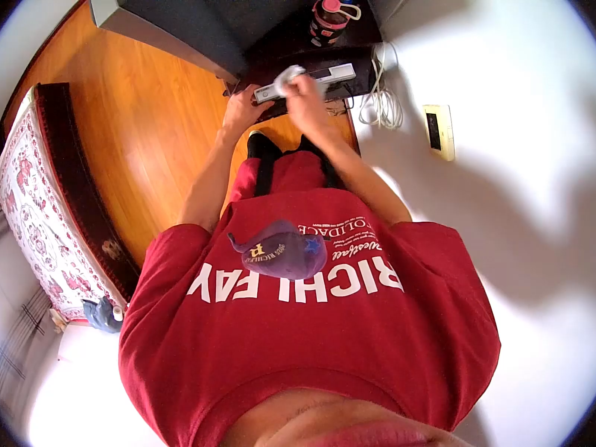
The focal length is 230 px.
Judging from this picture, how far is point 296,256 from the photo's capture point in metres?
0.276

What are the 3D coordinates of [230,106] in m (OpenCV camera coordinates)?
(-0.153, -0.265, 0.453)

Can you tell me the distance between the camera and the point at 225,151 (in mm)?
431

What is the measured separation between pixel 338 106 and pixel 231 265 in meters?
1.168

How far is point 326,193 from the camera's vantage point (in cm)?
41.6

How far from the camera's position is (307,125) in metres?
0.435

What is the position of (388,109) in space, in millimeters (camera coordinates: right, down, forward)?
(316, -394, 680)

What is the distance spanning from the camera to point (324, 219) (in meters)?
0.347

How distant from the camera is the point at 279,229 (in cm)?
31.3

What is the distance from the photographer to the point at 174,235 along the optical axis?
313mm

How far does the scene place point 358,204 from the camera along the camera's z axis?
1.287 feet

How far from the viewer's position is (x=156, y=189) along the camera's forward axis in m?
1.282

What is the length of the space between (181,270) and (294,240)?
0.149m

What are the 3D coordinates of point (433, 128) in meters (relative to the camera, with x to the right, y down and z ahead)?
(0.330, -0.227, 0.447)

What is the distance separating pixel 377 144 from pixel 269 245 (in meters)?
0.799

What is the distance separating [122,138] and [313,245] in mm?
1567
